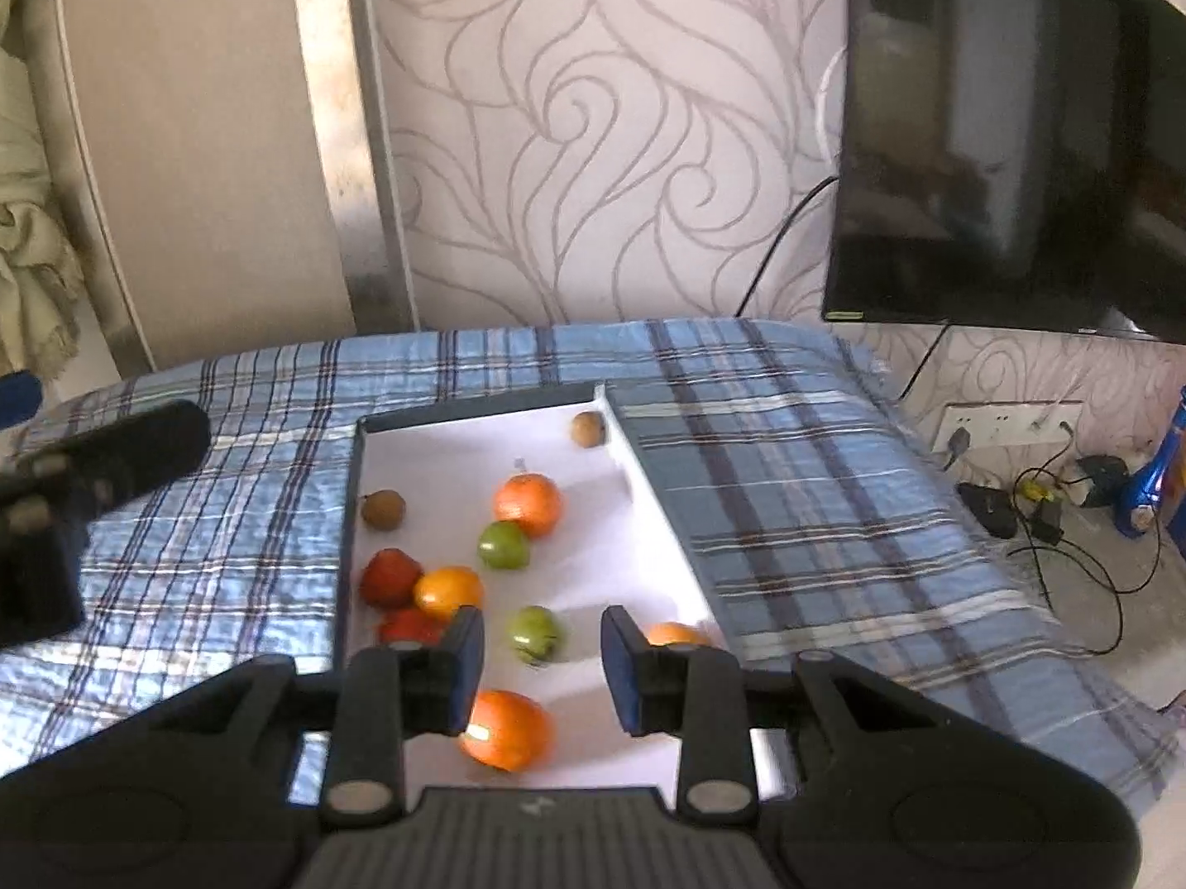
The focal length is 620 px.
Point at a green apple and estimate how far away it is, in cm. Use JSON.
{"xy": [505, 549], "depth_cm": 32.5}
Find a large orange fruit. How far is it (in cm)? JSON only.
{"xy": [528, 501], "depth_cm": 34.2}
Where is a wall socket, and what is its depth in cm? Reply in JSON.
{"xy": [992, 422], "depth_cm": 77.3}
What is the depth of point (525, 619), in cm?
27.8
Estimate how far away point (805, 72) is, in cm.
49.9
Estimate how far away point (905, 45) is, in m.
0.397
